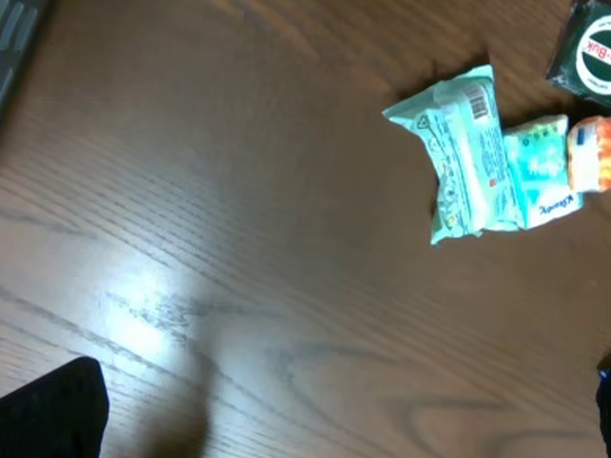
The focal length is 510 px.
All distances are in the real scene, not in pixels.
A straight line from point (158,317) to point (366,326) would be 156 mm long.
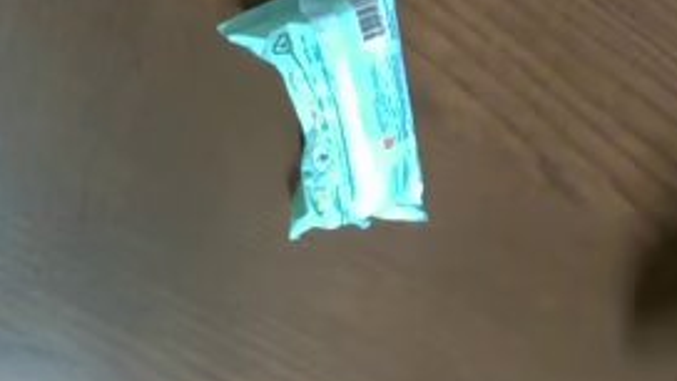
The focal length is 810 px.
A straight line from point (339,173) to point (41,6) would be 152 mm long.
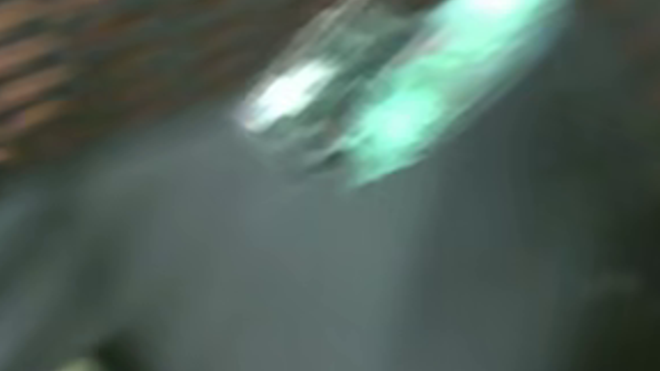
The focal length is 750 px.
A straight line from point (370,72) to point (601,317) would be 164 mm long.
